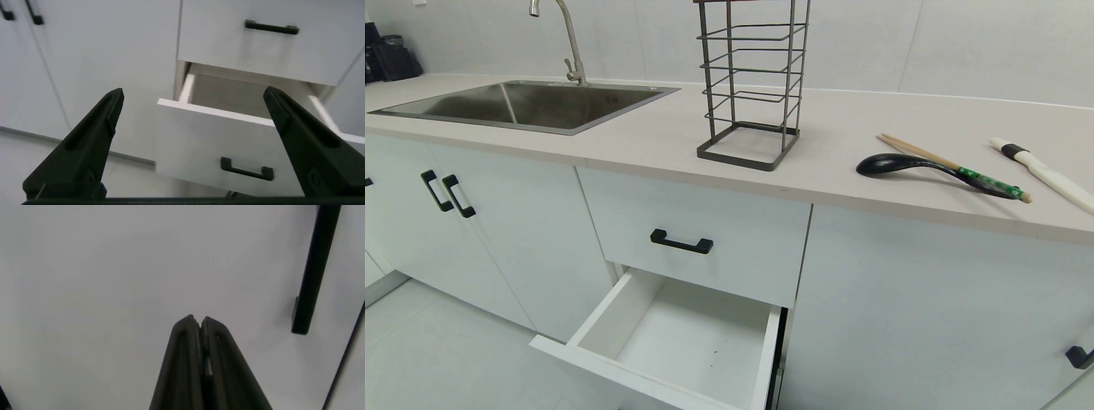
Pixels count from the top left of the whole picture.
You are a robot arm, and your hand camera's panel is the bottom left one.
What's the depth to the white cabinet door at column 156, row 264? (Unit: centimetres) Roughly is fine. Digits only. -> 24
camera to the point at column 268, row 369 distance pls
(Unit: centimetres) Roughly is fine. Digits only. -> 26
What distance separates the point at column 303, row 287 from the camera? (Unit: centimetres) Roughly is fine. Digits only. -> 20
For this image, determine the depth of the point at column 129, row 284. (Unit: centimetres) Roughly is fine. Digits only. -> 26
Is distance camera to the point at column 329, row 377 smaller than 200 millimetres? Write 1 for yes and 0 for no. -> 0
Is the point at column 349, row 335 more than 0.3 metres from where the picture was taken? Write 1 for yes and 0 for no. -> 0
